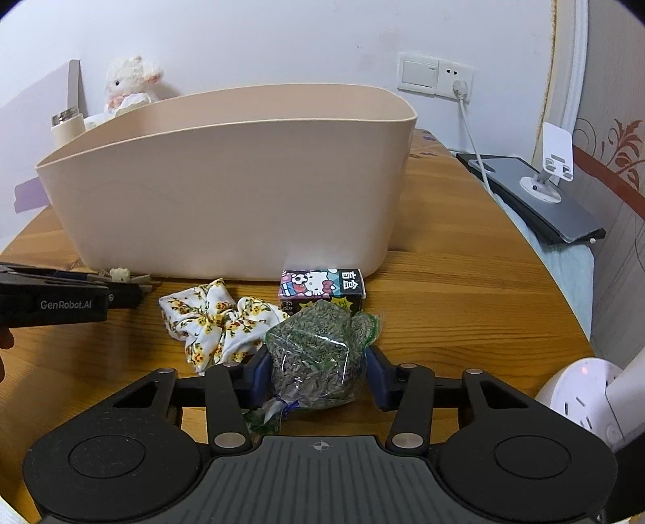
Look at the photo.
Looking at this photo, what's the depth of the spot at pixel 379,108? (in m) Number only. 0.250
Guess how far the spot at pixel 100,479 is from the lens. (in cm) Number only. 3.5
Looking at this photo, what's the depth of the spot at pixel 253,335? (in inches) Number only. 6.2
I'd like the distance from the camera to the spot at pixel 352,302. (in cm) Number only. 18.0
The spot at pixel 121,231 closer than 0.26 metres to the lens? Yes.
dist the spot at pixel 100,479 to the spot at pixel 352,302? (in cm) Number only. 15.8
